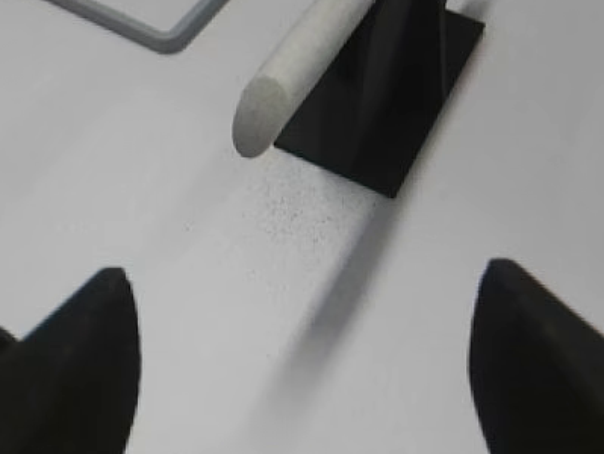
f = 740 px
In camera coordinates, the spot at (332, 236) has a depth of 40 cm.
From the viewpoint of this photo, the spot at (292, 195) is 42 cm away.
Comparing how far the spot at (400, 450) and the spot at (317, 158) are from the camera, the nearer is the spot at (400, 450).
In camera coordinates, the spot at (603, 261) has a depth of 40 cm.
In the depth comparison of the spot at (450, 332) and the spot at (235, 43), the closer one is the spot at (450, 332).
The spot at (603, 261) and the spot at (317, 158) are 17 cm apart.
